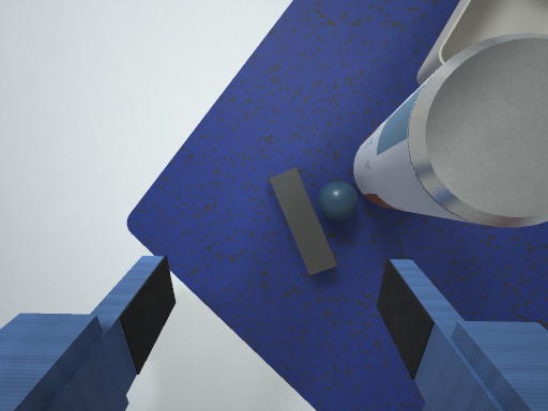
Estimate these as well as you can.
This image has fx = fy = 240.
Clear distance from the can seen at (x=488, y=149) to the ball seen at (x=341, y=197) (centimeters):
0.5
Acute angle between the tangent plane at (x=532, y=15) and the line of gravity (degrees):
90
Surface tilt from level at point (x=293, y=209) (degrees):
0
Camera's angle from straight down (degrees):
9
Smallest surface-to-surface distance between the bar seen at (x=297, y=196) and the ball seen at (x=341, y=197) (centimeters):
0.4
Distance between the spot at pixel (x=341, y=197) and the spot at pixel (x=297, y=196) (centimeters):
3.6
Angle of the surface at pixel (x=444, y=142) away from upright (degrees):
90
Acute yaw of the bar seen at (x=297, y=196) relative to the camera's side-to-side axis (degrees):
67
